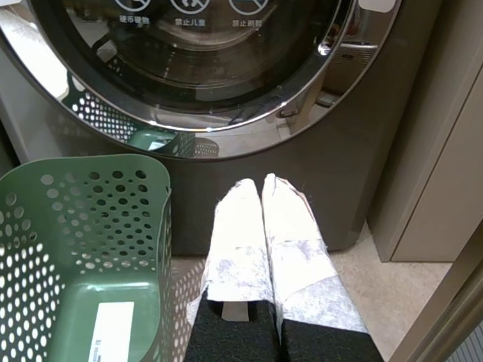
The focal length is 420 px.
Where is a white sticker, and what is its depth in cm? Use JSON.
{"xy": [114, 313], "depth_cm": 81.3}
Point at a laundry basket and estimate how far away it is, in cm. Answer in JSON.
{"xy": [43, 348], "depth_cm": 72.1}
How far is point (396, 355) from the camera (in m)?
0.569
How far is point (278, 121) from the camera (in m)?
0.628
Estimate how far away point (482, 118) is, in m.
0.630
